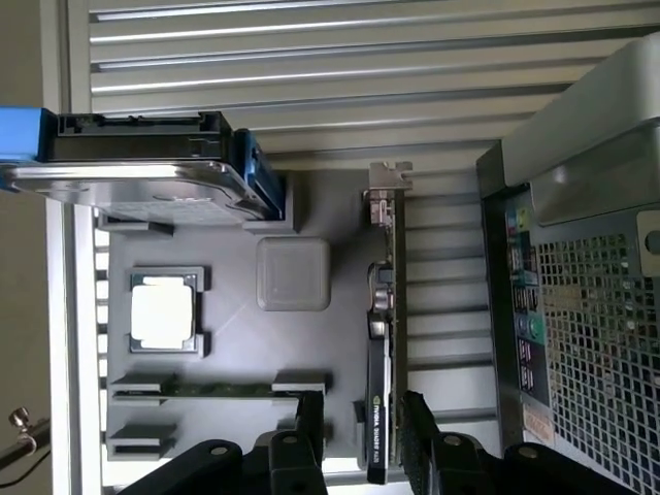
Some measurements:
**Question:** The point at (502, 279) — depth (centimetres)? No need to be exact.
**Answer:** Estimated at 28 cm.

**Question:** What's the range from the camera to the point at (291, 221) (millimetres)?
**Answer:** Roughly 260 mm from the viewpoint.

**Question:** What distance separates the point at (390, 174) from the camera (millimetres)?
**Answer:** Looks like 178 mm.

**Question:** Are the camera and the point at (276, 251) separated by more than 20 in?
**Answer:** nope

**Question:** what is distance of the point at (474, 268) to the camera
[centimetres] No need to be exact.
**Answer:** 30 cm.

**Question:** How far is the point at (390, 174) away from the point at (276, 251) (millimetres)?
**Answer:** I'd say 62 mm.

